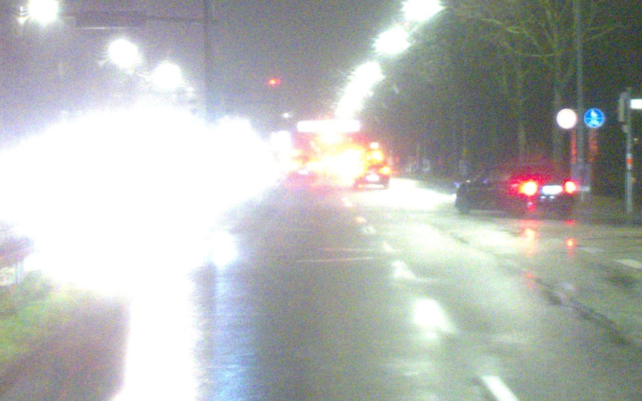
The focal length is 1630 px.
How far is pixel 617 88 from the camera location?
172ft

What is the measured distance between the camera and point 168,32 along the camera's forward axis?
4184 cm

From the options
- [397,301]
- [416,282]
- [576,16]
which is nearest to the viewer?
[397,301]

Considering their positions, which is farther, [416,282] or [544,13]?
[544,13]

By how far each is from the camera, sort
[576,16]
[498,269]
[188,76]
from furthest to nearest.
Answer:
[576,16]
[188,76]
[498,269]

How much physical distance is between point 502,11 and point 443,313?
41.1 m

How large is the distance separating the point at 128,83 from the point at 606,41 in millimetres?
17748

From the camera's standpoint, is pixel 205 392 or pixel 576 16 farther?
pixel 576 16

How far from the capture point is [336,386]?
11.1 meters

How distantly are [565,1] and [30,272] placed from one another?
43.8m

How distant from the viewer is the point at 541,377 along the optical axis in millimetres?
11691

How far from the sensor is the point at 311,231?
42.2 m

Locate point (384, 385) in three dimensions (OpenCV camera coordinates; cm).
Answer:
(44, 127, 1130)

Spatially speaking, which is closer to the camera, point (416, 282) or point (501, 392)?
point (501, 392)

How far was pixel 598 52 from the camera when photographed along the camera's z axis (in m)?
52.4

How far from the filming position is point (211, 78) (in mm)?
42225

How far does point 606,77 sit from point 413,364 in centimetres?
4119

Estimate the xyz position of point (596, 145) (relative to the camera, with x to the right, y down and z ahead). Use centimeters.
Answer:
(889, -178, 5265)

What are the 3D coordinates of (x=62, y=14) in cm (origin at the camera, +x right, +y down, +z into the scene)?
(-720, -515, 4546)

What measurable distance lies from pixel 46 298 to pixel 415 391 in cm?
530

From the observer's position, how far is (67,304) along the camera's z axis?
47.9 feet

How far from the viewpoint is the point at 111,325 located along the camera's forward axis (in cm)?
1497

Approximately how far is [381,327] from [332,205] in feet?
90.3
